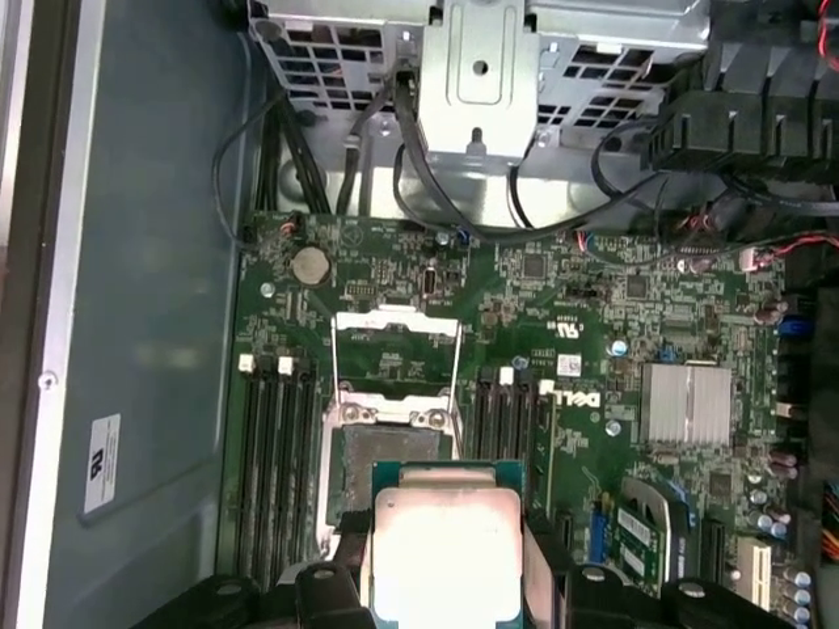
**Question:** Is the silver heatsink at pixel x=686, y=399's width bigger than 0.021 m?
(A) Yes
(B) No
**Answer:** (A) Yes

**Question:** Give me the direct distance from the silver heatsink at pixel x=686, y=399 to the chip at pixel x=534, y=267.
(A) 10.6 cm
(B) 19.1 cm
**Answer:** (A) 10.6 cm

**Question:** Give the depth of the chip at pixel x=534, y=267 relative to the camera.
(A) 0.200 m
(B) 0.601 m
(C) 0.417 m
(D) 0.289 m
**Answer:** (D) 0.289 m

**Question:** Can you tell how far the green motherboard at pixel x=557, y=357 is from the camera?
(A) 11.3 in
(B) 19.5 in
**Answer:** (A) 11.3 in

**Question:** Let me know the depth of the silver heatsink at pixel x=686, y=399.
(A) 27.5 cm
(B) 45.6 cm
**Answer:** (A) 27.5 cm

